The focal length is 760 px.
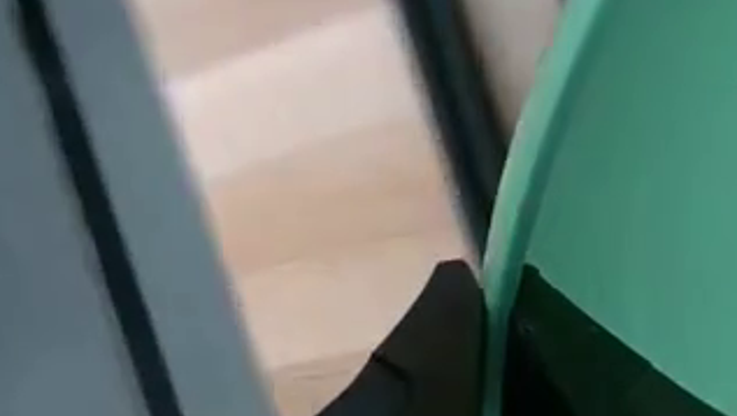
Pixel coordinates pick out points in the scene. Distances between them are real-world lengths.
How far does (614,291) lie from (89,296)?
4.209ft

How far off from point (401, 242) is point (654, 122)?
191 mm

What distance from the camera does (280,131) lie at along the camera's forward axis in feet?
1.003

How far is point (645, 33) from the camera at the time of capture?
0.325 feet

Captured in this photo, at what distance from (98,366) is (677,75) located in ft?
4.385

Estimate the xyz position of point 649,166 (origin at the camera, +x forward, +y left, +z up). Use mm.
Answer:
(108, -41, 6)

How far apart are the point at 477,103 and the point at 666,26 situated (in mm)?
167

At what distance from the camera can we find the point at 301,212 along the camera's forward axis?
12.25 inches

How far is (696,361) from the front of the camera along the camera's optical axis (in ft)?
0.394

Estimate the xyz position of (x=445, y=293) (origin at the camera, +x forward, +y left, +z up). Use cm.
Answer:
(9.6, -1.0, -1.1)

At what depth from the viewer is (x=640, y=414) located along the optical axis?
0.211 ft

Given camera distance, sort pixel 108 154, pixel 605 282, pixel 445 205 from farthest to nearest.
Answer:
pixel 108 154 > pixel 445 205 > pixel 605 282

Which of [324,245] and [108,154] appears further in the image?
[108,154]

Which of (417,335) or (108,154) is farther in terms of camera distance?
(108,154)

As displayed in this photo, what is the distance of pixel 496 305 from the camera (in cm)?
9.2

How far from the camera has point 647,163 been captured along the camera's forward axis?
0.108 metres

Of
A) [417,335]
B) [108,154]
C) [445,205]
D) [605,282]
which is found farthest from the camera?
[108,154]

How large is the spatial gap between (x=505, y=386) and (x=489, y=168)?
18.3cm

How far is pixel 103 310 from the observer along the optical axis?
4.205 feet

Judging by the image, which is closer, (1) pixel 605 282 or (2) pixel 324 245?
(1) pixel 605 282

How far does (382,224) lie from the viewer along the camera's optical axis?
29.5 centimetres

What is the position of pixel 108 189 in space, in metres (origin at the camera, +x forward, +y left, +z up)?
(1.226, 0.419, 0.031)

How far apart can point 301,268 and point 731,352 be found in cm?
21.6
